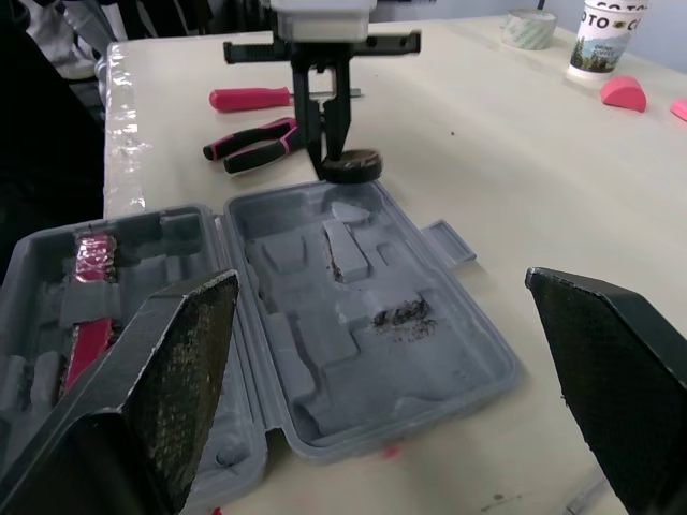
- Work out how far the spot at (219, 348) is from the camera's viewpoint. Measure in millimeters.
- 87 mm
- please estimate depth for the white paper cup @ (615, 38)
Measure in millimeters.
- 505 mm
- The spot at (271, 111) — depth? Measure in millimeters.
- 466 mm
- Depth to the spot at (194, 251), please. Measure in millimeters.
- 283 mm
